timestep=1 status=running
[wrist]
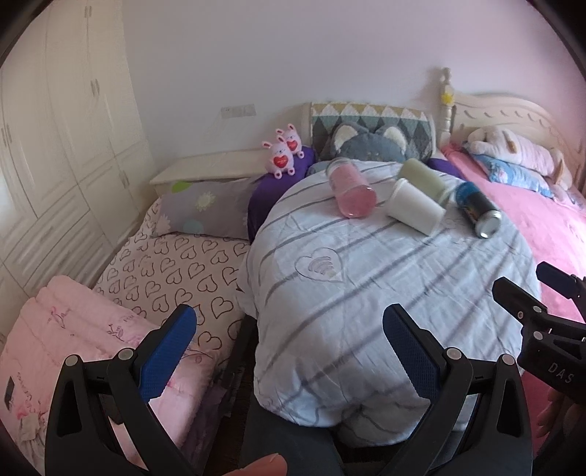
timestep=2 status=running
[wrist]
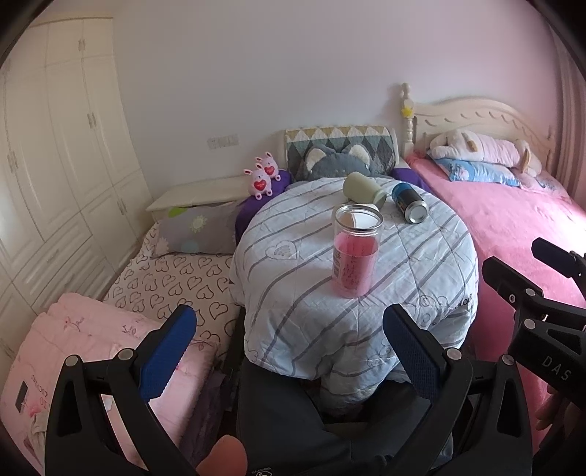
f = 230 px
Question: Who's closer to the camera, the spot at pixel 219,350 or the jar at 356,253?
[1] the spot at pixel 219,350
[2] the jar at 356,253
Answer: 2

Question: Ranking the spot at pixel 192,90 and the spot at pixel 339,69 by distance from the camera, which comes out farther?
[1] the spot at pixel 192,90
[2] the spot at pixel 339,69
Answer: 1

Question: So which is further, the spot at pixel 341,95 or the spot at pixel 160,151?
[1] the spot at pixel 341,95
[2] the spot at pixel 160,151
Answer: 2

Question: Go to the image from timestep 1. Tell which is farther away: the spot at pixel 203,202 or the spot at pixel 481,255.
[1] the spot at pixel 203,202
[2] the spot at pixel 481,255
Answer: 1

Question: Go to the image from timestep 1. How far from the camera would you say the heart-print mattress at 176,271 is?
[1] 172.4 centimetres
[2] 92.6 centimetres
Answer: 2

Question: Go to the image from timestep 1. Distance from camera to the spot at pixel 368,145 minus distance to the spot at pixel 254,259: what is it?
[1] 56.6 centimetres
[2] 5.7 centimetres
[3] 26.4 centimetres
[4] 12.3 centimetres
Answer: 1

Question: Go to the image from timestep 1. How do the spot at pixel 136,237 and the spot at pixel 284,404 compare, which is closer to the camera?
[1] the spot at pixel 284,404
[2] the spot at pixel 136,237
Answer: 1

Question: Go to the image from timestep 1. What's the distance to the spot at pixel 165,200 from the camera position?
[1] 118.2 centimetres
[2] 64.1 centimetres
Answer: 1

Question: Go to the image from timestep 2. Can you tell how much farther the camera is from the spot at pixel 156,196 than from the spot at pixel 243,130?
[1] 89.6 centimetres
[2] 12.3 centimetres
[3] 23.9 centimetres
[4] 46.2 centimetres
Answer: 4

